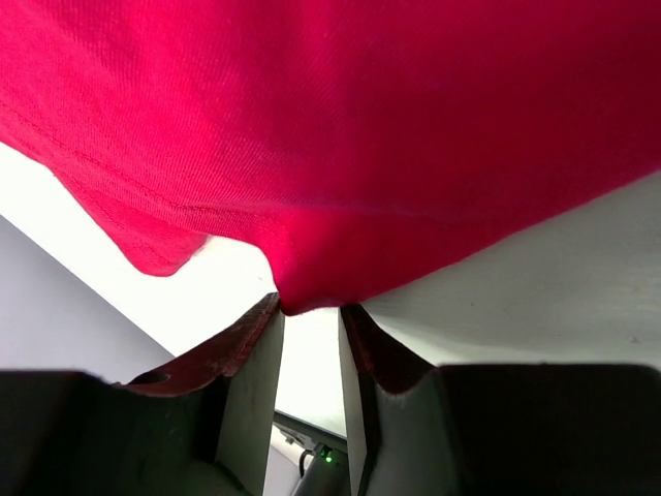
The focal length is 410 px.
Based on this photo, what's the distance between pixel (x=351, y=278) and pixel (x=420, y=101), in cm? 6.4
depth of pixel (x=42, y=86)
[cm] 9.0
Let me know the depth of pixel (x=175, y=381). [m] 0.070
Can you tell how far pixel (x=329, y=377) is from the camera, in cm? 23.0
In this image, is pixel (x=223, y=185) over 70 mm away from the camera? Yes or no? yes
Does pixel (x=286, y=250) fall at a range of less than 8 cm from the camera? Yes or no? no
